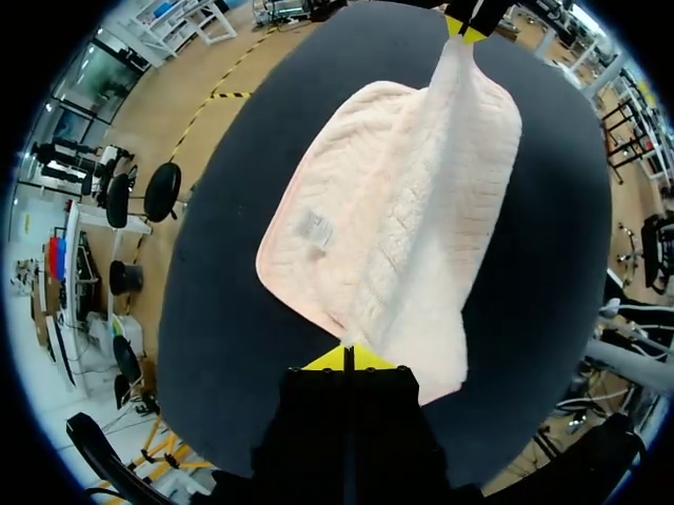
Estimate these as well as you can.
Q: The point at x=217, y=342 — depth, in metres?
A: 0.247 m
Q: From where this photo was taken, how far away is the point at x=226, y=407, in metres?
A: 0.245 m
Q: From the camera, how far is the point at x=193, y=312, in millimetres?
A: 253 mm
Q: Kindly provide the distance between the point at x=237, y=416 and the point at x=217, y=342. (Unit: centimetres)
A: 12.3 cm
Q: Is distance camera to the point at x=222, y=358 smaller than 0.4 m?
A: yes
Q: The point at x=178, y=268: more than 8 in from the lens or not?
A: yes
